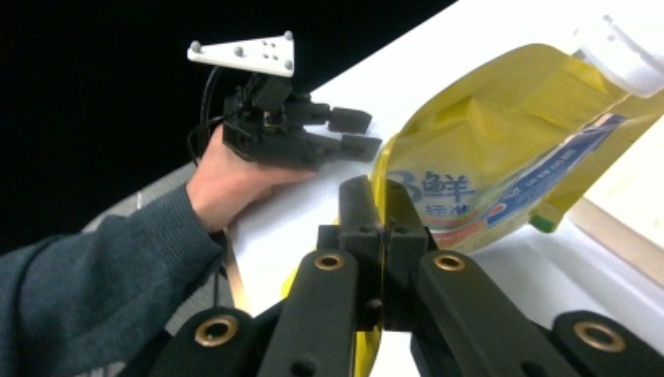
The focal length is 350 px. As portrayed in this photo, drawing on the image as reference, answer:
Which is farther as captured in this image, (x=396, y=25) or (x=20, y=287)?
(x=396, y=25)

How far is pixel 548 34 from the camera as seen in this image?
0.358m

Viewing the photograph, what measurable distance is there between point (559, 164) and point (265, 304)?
0.234 metres

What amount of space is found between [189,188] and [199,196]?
14mm

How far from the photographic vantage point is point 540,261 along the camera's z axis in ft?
0.760

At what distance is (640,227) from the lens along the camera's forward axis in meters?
0.173

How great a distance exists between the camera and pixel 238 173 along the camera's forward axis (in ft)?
1.001

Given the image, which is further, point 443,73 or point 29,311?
point 443,73

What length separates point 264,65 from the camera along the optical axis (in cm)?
24.9

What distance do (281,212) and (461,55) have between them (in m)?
0.262

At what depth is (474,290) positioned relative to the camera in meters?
0.062

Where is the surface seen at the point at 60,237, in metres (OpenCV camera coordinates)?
(-0.257, 0.046, 0.331)

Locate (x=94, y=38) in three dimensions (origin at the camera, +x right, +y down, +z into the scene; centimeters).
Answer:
(-36.7, -23.2, 54.1)

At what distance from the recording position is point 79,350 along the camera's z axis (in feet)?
1.040

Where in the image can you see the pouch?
[495, 177]

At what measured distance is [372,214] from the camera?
0.089 meters

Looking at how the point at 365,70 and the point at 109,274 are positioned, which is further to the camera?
the point at 365,70

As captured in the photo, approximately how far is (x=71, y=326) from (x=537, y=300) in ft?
1.230
